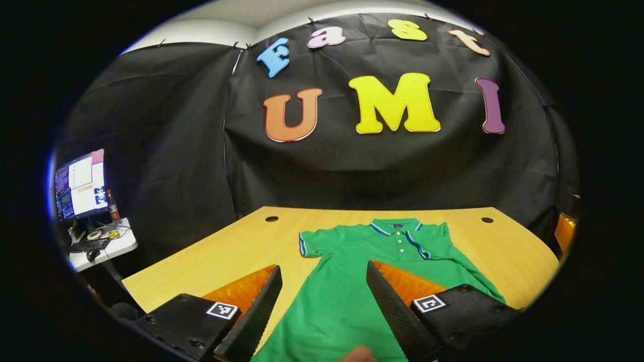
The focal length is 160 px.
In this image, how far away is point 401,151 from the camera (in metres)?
0.557

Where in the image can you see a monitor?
(81, 184)

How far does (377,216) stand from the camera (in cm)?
53.1

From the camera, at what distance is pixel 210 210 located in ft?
2.383

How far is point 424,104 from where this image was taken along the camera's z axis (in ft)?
1.535

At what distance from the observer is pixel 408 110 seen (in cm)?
50.1

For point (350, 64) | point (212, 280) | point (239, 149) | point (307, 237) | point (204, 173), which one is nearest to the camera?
point (212, 280)

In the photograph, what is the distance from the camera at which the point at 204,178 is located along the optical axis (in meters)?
0.691

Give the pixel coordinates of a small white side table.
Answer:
[121, 247]

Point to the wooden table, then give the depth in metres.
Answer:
(221, 256), 0.324 metres

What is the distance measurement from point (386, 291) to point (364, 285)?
0.211 meters

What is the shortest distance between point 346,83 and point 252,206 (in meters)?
0.877

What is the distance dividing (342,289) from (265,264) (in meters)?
0.185

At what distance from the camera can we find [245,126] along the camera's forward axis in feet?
2.452

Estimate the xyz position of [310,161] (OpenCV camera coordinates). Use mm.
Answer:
(-47, -109, 693)

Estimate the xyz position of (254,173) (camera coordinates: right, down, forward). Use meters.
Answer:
(-0.362, -0.059, 0.816)

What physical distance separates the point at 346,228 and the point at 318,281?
0.754 feet

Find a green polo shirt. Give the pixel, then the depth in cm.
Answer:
[352,282], 24.6 cm

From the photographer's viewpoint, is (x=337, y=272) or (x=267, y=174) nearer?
(x=337, y=272)

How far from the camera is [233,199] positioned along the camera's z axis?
885 millimetres

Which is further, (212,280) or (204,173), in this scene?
(204,173)
